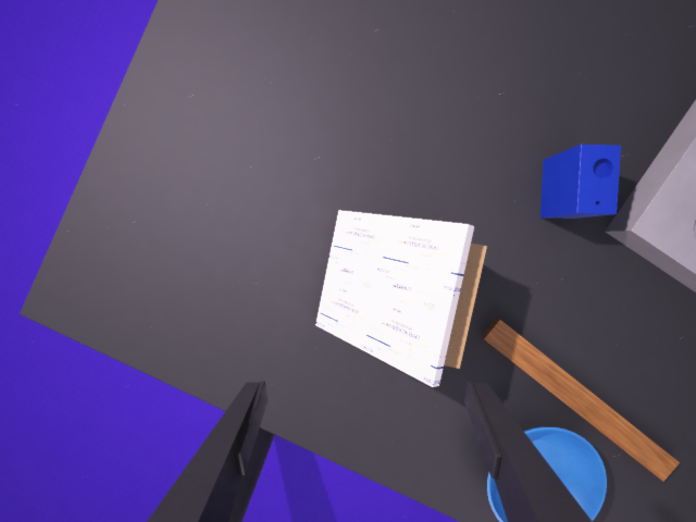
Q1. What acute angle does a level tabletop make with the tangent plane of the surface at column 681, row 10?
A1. roughly 0 deg

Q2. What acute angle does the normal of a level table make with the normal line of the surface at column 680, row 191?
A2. roughly 0 deg

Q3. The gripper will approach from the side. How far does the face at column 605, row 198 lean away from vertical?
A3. roughly 89 deg

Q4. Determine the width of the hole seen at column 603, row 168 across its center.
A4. roughly 2 cm

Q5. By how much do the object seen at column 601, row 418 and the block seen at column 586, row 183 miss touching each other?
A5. roughly 13 cm

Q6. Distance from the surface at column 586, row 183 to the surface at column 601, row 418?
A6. roughly 28 cm

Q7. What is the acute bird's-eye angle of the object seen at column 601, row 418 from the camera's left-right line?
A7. roughly 38 deg

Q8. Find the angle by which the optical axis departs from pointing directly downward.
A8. roughly 3 deg

